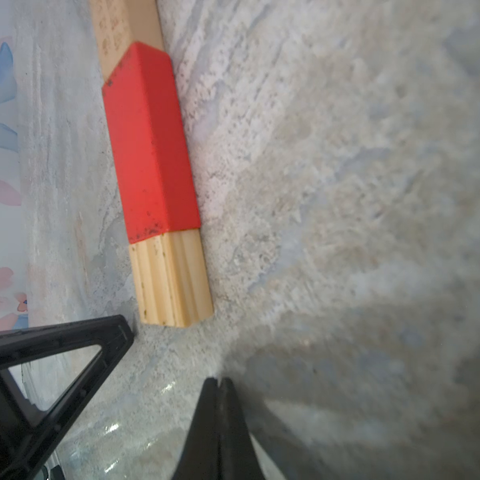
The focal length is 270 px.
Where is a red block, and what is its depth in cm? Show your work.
Position in the image: (149, 145)
Endpoints: (130, 46), (164, 232)
Apparent size = √((164 − 130)² + (232 − 46)²) = 189 px
Physical size ≈ 6.0 cm
Distance = focal length × physical size / apparent size = 270 × 6.0 / 189 = 8.6 cm
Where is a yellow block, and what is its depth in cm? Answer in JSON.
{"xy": [167, 257], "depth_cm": 9.0}
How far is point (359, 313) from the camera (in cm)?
6.3
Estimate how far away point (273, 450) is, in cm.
8.5
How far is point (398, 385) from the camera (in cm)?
5.9
